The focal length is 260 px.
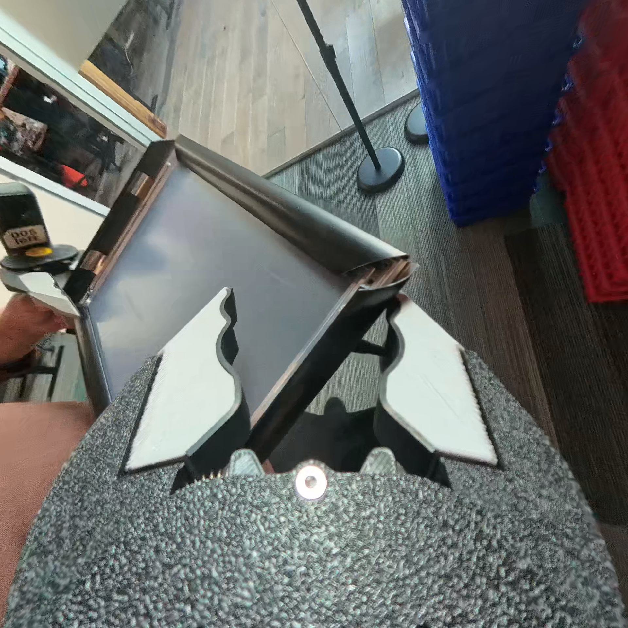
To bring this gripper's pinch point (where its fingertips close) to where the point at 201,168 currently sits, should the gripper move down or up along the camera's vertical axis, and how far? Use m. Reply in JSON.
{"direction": "up", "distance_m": 0.118}

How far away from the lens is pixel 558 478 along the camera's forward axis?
0.057 meters

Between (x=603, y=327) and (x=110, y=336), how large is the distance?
121.3 centimetres

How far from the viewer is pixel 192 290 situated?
0.695 feet

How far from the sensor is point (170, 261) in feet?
0.790

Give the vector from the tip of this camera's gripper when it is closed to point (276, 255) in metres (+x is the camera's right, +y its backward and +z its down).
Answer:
(-0.024, -0.019, -0.024)

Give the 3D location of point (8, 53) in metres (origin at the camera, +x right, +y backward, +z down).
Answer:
(-1.231, -1.064, -1.053)

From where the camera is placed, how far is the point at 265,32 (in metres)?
2.234

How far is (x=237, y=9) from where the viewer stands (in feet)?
8.608

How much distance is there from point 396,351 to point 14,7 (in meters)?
1.911

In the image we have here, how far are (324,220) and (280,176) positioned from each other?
1.836 metres

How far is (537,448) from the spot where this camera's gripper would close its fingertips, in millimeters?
115

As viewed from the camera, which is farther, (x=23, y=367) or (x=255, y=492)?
(x=23, y=367)

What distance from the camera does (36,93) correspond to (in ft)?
8.971

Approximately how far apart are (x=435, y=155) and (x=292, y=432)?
1137 mm

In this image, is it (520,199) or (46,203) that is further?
(46,203)

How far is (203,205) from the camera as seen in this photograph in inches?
9.30

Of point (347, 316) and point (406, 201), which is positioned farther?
point (406, 201)

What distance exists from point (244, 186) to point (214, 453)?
0.177m

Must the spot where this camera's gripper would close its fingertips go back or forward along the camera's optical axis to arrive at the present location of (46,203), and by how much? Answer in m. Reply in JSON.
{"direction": "forward", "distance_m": 1.656}

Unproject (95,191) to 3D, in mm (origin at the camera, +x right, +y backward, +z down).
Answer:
(-3031, -3664, -1703)

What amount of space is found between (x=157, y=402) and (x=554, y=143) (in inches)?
49.21

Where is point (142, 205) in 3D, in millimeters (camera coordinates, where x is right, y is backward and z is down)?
(-191, -294, -121)

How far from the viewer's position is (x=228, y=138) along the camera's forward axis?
216.3cm

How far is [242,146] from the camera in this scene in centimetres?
203.6

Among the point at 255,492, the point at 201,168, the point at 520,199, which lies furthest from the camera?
the point at 520,199

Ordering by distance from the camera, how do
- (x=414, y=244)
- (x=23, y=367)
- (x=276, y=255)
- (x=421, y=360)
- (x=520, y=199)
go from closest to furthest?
(x=421, y=360), (x=276, y=255), (x=23, y=367), (x=520, y=199), (x=414, y=244)
